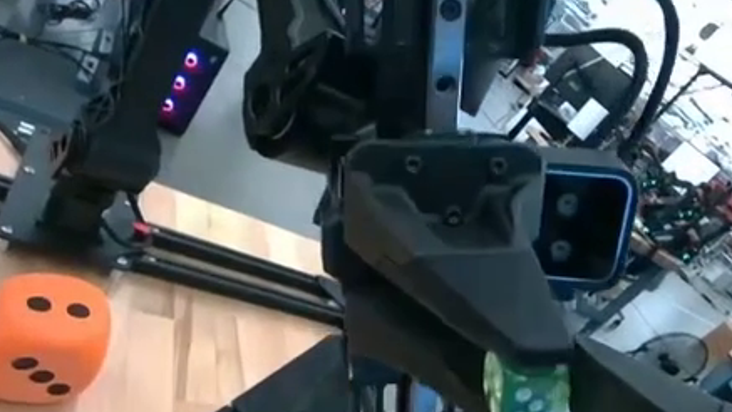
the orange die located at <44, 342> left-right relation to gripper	Left
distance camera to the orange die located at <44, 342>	42.0 cm
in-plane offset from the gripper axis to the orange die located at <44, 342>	29.9 cm left; 14.4 cm down
